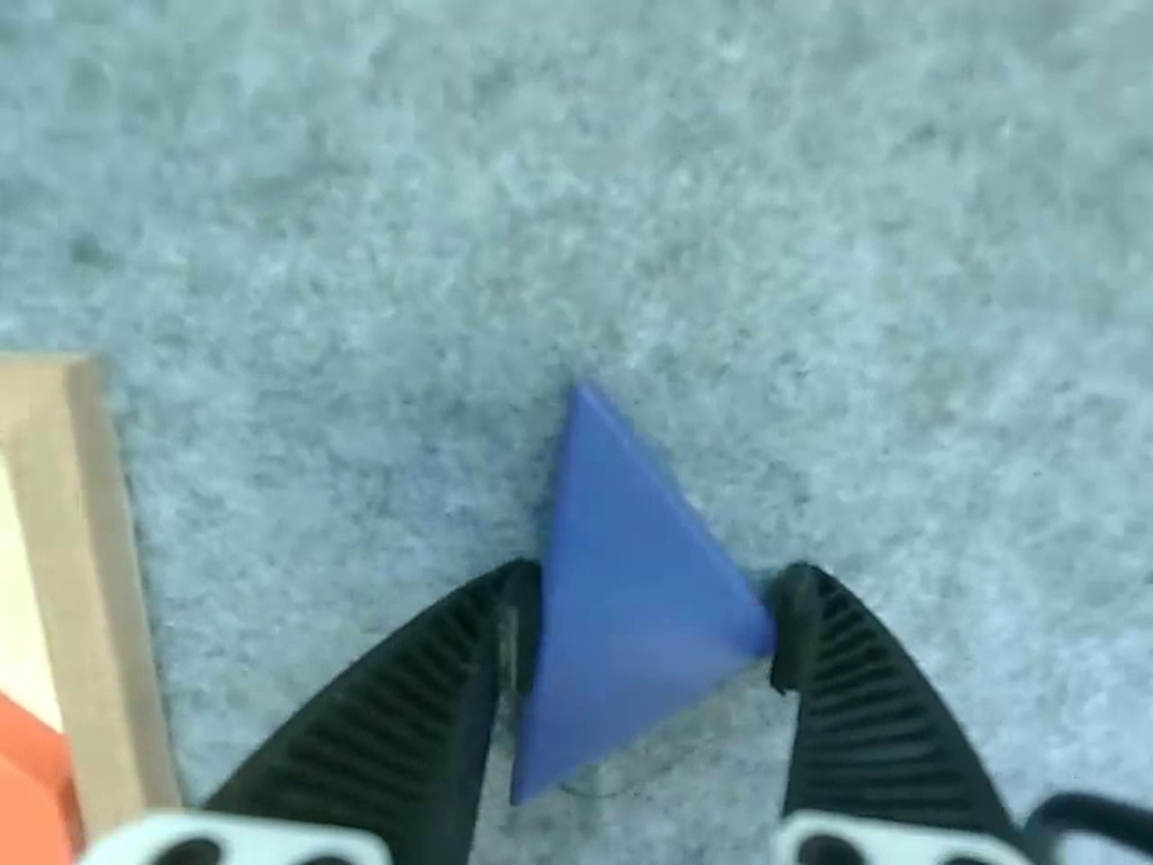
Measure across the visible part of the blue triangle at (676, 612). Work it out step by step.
True size: about 3.1 cm
Edges: (543, 592), (772, 628)
Size in the image = sqrt((772 - 543)^2 + (628 - 592)^2) = 232 px
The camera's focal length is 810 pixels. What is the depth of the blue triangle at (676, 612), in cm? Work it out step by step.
Distance from the camera = focal length * true size / size in the image = 810 * 3.1 / 232 = 10.8 cm
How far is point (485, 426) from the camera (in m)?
0.111
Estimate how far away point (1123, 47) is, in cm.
9.5
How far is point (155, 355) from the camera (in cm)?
10.8
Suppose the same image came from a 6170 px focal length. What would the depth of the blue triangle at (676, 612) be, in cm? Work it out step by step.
Distance from the camera = focal length * true size / size in the image = 6170 * 3.1 / 232 = 82.4 cm
